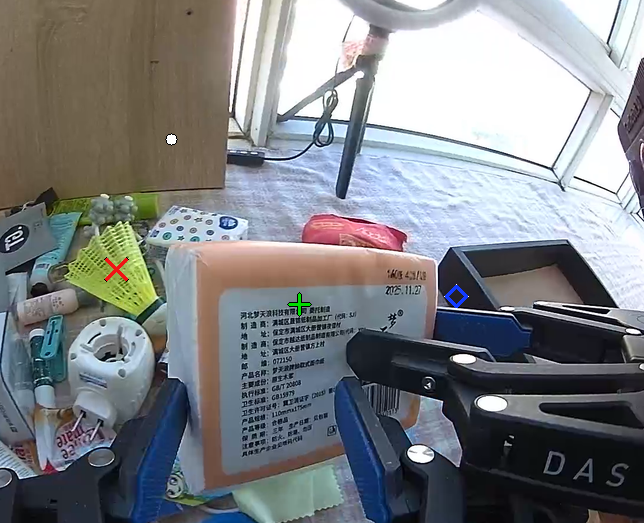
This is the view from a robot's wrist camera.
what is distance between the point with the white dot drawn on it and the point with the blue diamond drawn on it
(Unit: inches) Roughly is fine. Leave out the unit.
14
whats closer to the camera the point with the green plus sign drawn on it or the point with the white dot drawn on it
point with the green plus sign drawn on it
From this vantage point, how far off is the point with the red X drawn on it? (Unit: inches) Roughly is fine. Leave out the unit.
8
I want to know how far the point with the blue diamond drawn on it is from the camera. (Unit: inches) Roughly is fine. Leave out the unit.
14
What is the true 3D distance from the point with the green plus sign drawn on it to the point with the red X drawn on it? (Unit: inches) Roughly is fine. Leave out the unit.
6
